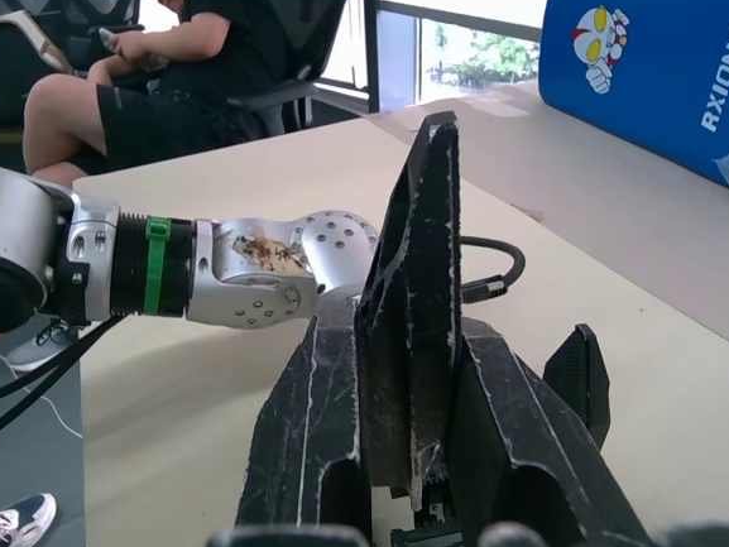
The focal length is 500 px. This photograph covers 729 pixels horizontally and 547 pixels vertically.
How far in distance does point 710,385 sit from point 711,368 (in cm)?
1.6

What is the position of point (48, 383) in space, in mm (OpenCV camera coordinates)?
(-170, 59, 265)

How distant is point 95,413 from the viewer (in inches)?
11.96

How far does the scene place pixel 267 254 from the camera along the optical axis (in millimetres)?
267

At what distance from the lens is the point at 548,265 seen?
15.56 inches

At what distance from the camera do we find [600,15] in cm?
57.3

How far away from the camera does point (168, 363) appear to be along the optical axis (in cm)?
33.4

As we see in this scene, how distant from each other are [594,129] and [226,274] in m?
0.547

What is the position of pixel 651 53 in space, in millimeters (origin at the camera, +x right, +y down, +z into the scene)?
(309, -237, 524)

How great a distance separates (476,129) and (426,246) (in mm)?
616

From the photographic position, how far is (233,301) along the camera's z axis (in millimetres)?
263

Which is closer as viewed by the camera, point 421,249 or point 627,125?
point 421,249

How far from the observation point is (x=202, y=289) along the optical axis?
0.829 feet

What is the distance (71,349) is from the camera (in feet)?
0.876

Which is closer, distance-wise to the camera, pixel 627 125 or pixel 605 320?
pixel 605 320

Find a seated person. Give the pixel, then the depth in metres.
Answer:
(150, 66), 1.276 metres

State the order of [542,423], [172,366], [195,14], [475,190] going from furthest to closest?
[195,14] > [475,190] > [172,366] > [542,423]

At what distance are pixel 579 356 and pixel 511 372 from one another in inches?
3.36
